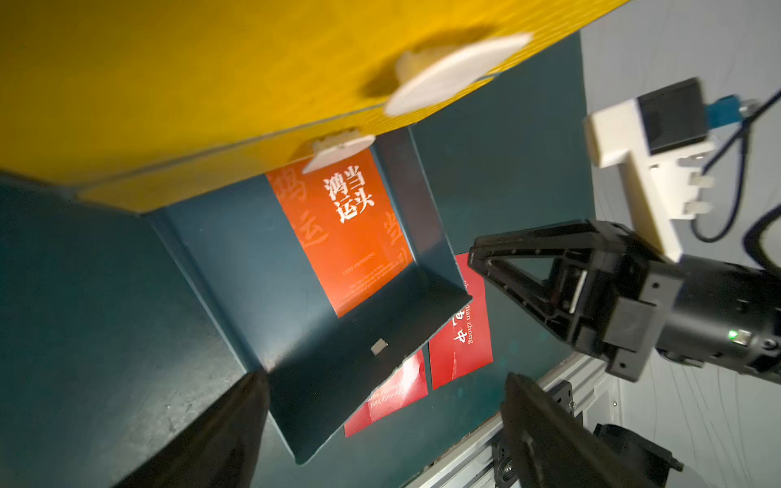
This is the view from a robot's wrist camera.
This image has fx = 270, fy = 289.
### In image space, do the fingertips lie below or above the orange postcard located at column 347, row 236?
In the picture, the fingertips are below the orange postcard located at column 347, row 236.

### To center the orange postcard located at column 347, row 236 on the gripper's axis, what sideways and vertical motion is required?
Move the gripper 3.7 centimeters left and 2.9 centimeters down.

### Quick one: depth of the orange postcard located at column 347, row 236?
Its depth is about 25.8 centimeters.

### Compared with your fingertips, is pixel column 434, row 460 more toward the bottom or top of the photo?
Pixel column 434, row 460 is closer to the bottom edge than the fingertips.

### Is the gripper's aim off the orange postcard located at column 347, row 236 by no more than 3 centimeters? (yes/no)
no

